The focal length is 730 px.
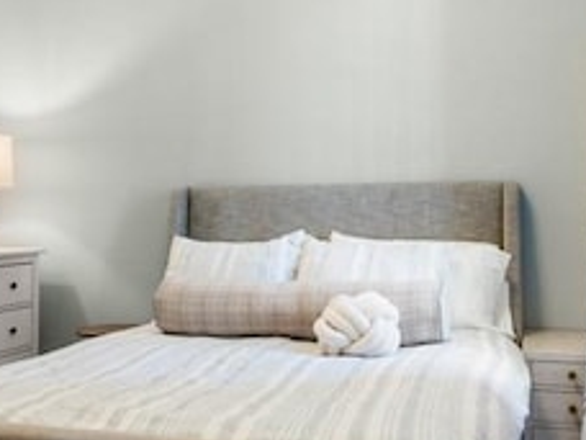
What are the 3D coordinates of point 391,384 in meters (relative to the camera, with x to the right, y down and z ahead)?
(0.26, 0.43, 1.93)

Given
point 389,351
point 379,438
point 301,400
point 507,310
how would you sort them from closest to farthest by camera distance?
1. point 379,438
2. point 301,400
3. point 389,351
4. point 507,310

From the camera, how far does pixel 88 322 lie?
3.79 meters

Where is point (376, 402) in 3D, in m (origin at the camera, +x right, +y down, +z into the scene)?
(0.20, 0.44, 1.76)

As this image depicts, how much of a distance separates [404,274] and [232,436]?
4.51ft

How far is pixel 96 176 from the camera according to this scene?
3755 mm

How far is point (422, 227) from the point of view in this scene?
3.11 meters

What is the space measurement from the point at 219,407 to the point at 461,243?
1578 millimetres

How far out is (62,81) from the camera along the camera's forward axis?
379 cm

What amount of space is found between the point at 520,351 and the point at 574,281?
22.3 inches

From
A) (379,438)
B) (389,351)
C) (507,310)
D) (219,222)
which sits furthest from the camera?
(219,222)

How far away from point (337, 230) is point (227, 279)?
588 millimetres

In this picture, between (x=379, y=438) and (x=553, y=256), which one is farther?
(x=553, y=256)

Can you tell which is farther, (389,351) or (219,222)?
(219,222)

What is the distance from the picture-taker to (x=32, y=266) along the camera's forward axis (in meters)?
3.62

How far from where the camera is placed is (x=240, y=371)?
2117mm

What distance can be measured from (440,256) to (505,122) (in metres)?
0.69

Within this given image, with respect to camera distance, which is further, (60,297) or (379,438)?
(60,297)

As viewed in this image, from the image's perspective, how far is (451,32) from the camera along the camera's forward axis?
3.17 m

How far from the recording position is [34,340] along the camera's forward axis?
3.65 m

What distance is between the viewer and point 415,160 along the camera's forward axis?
3227 millimetres

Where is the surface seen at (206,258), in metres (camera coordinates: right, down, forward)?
(-0.37, 0.16, 3.15)

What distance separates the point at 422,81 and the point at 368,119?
293 millimetres
